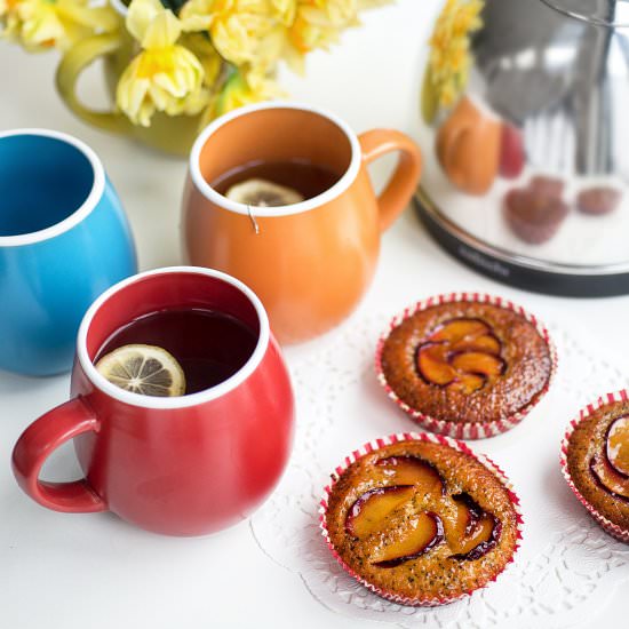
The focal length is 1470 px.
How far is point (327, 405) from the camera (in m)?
0.681
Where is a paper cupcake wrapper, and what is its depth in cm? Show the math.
Position in the image: (429, 439)
Endpoints: (321, 533), (511, 487)
Apparent span = sqrt((511 - 321)^2 + (533 - 487)^2) = 195 px
Real span ≈ 8.5 cm
Depth = focal length * real span / apparent span = 1470 * 8.5 / 195 = 64.1 cm
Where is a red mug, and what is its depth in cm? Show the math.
Position in the image: (168, 434)
Endpoints: (54, 509), (269, 333)
Apparent span = sqrt((269 - 54)^2 + (509 - 333)^2) = 278 px
Real span ≈ 11.0 cm
Depth = focal length * real span / apparent span = 1470 * 11.0 / 278 = 58.2 cm
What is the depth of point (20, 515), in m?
0.640
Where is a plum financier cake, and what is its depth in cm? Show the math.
Position in the image: (420, 518)
Endpoints: (321, 502), (518, 534)
Apparent span = sqrt((518 - 321)^2 + (534 - 502)^2) = 200 px
Real span ≈ 8.3 cm
Depth = focal length * real span / apparent span = 1470 * 8.3 / 200 = 61.0 cm
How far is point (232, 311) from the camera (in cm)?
61.5
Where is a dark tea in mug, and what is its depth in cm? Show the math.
Position in the image: (191, 343)
Endpoints: (114, 332), (252, 352)
Apparent span = sqrt((252 - 114)^2 + (352 - 332)^2) = 139 px
Real span ≈ 5.8 cm
Depth = focal length * real span / apparent span = 1470 * 5.8 / 139 = 61.3 cm
